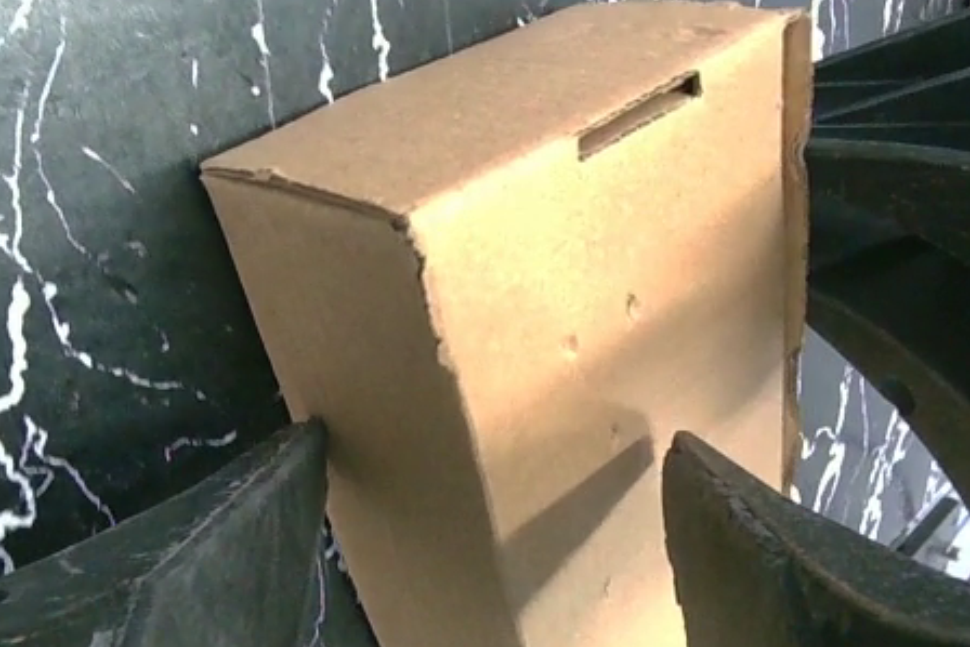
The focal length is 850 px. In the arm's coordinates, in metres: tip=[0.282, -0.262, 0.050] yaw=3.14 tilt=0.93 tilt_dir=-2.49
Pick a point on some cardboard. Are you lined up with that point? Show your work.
Cardboard: pixel (518, 258)
Spot straight below the gripper: (489, 449)
Offset right in the image ≈ -0.014 m (measured parallel to the ground, though from here the point appears right of the landing spot)
Offset up in the image ≈ 0.040 m
Image right, in the arm's axes = (cos(yaw), sin(yaw)) = (cos(3.14), sin(3.14)) = (-1.000, 0.002)
Image up, in the arm's axes = (-sin(yaw), cos(yaw)) = (-0.002, -1.000)
Move = offset right * image right + offset up * image up = -0.014 * (-1.000, 0.002) + 0.040 * (-0.002, -1.000) = (0.014, -0.040) m
New position = tip + move = (0.282, -0.262) + (0.014, -0.040) = (0.296, -0.302) m
Distance to move = sqrt(0.014^2 + (-0.040)^2) = 0.042 m
Lined up (within 0.02 m)? 0.042 >= 0.02, so no
